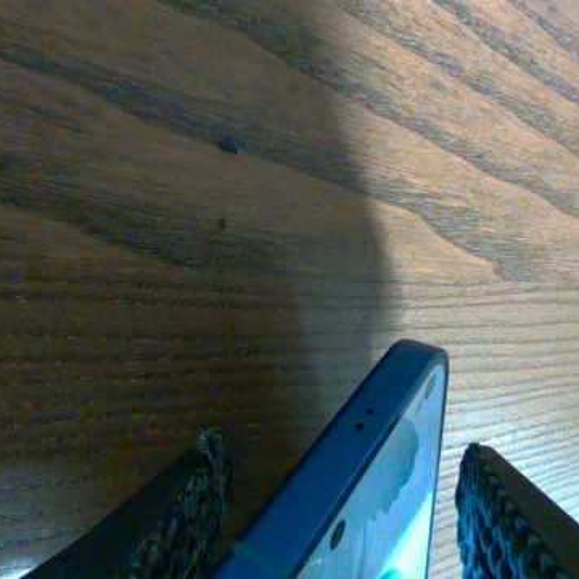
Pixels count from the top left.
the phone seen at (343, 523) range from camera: 63 mm
